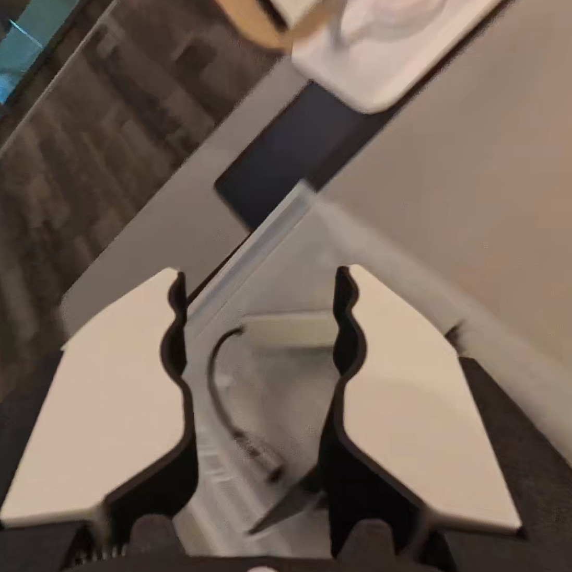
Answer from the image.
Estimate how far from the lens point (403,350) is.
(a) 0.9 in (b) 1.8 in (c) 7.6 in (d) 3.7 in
d
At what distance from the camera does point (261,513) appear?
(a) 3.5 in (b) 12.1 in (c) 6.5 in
b
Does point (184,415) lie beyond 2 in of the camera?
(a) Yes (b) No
a
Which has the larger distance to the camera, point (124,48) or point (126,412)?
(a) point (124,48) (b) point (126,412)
a
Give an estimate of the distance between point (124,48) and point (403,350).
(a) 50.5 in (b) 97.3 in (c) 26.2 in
b
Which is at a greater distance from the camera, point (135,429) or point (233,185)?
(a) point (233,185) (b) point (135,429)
a
